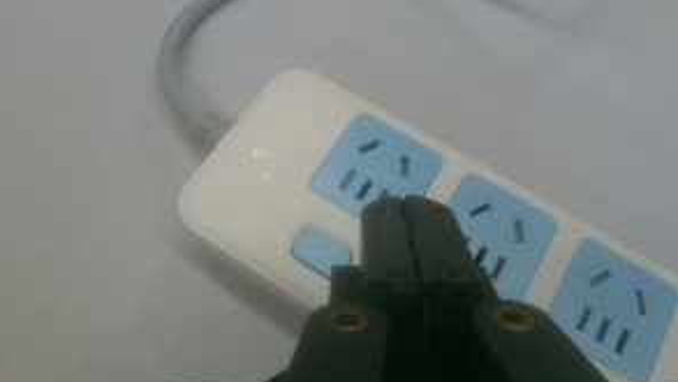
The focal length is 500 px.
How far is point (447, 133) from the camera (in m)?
0.207
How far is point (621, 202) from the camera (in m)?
0.200
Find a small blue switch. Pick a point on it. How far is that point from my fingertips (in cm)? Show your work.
Where the fingertips would meet: at (397, 233), depth ≈ 11.2 cm
Small blue switch: at (322, 248), depth ≈ 15.6 cm
Ahead = object depth − fingertip depth = 15.6 − 11.2 = 4.4 cm
Right of the fingertips ≈ -2.0 cm
Down from the fingertips ≈ 0.8 cm
Total distance = √(ahead² + right² + down²) = √(4.4² + (-2.0)² + 0.8²) = 4.9 cm
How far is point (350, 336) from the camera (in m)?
0.069
